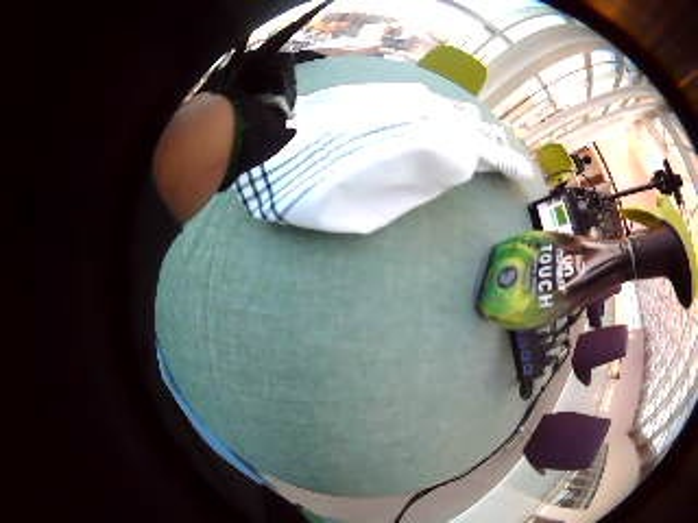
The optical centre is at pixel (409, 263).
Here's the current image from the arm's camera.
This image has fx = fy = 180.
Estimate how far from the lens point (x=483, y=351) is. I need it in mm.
181

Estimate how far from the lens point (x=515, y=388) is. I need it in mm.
200

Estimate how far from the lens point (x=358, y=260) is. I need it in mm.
145

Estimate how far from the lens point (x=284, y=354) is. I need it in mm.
103

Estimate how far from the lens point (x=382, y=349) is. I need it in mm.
137

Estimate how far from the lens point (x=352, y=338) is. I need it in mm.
129

